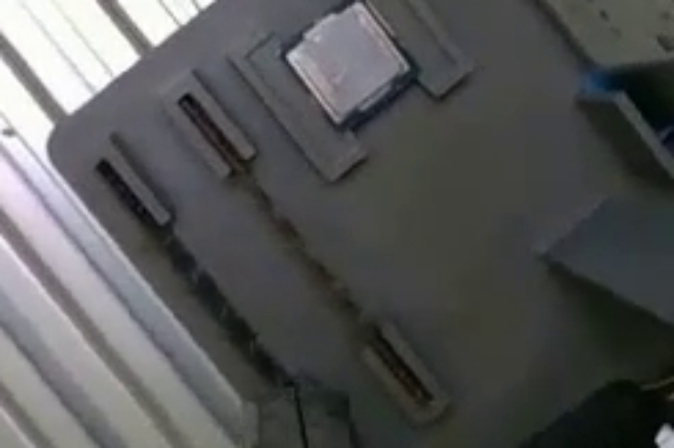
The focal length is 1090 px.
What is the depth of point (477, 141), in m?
0.39
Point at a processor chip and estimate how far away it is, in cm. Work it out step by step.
Location: (348, 61)
Edges: (317, 20), (380, 104)
Size in the image = √((380 − 317)² + (104 − 20)²) = 105 px
Actual size ≈ 3.6 cm
Depth = focal length × actual size ÷ size in the image = 1090 × 3.6 ÷ 105 = 37.4 cm
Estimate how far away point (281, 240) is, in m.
0.39
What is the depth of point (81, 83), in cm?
39.2
